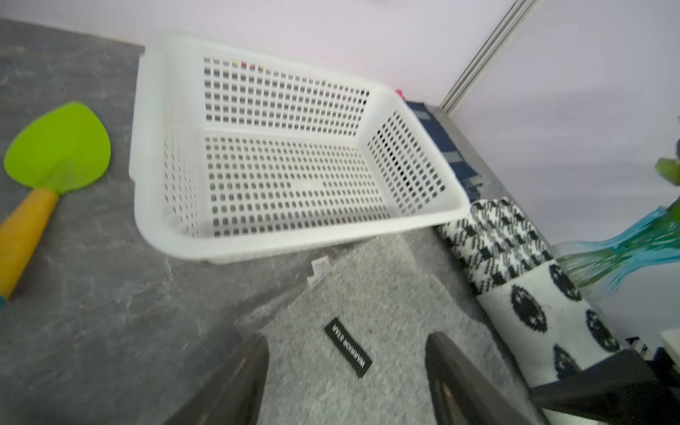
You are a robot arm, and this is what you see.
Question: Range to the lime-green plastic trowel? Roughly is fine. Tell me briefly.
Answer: That's 248 millimetres.

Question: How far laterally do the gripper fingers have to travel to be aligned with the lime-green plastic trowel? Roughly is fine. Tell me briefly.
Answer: Approximately 291 millimetres to the left.

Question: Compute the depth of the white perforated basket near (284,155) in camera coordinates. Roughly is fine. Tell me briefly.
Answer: Looks like 364 millimetres.

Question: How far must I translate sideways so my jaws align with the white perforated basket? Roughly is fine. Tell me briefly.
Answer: I'd say 87 millimetres to the left.

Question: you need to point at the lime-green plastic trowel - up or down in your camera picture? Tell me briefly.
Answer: Go up to aim at the lime-green plastic trowel.

